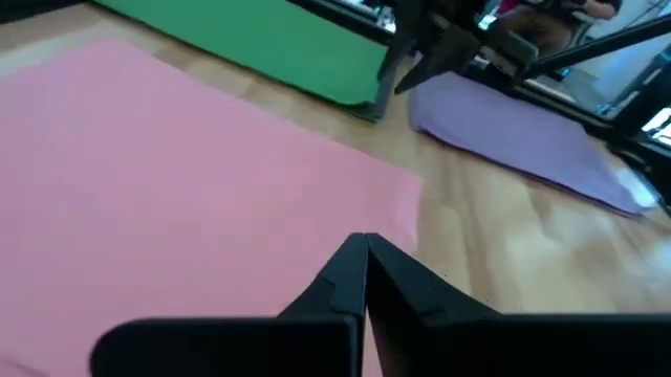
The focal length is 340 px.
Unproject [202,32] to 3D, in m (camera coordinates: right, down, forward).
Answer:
(-0.145, -0.171, 0.360)

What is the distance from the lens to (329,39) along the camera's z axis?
0.47 metres

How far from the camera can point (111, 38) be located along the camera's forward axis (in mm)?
303

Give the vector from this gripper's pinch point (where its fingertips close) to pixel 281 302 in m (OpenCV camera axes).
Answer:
(-0.041, 0.040, 0.073)

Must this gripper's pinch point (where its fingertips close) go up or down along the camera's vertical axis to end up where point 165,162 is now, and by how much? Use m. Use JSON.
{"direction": "up", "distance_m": 0.039}

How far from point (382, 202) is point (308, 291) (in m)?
0.20

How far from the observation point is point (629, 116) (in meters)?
0.53

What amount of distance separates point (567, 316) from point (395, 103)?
0.39 meters

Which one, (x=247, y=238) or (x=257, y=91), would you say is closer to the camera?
(x=247, y=238)

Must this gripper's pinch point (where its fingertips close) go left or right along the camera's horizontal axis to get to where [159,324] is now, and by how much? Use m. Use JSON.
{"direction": "left", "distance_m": 0.029}

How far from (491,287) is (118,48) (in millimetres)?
363

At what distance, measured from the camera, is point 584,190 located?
400 mm

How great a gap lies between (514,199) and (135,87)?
35.7 centimetres

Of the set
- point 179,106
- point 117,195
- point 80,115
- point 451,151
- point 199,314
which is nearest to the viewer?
point 199,314

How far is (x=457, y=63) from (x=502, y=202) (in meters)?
0.14

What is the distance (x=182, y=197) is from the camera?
0.21 meters

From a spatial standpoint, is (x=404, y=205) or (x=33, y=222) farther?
(x=404, y=205)

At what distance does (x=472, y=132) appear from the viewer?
411 mm

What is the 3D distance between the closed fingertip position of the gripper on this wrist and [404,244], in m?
0.14

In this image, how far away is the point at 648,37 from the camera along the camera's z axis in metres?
0.46

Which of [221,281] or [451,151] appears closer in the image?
[221,281]

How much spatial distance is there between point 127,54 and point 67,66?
49 millimetres

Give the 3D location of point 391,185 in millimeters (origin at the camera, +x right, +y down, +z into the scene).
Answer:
(45, -6, 287)

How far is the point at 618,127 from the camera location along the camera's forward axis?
54.3 cm

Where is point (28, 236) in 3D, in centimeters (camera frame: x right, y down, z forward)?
(-15.0, 2.1, 16.3)

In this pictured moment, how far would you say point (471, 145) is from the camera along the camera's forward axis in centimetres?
38.7

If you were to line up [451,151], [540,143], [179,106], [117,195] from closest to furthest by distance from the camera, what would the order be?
1. [117,195]
2. [179,106]
3. [451,151]
4. [540,143]
